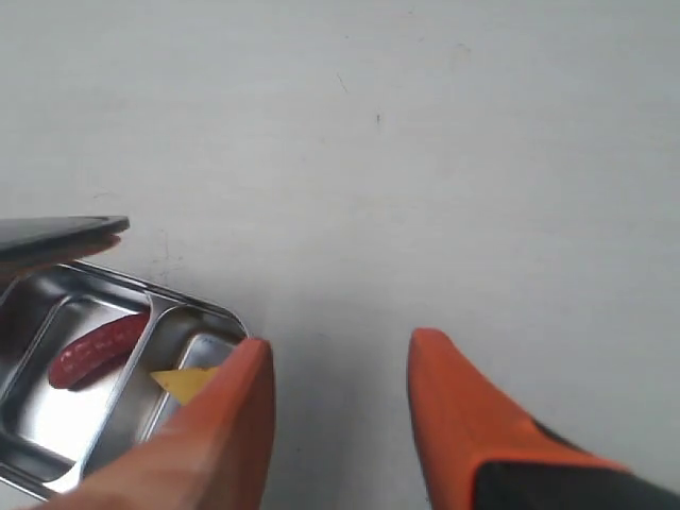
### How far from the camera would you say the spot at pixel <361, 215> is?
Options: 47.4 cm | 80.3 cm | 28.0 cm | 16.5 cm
47.4 cm

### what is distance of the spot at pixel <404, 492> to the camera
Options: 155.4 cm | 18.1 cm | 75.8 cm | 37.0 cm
37.0 cm

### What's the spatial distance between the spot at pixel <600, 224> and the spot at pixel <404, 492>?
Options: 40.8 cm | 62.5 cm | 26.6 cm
26.6 cm

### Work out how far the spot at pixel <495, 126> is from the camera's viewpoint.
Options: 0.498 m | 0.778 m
0.498 m

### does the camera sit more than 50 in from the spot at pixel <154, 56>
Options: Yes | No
No

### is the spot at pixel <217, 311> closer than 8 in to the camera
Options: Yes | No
No

